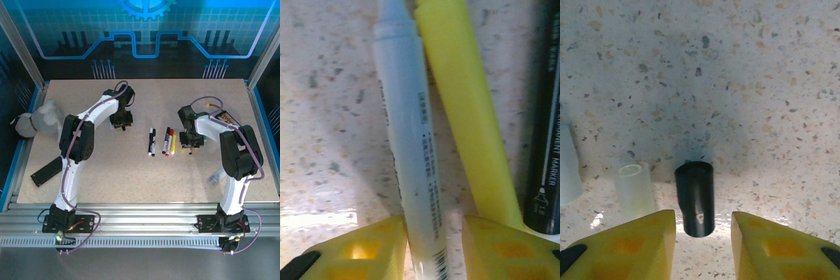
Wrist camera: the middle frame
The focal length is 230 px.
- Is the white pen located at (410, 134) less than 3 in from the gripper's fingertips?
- Yes.
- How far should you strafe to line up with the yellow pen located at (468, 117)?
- 10 mm to the right.
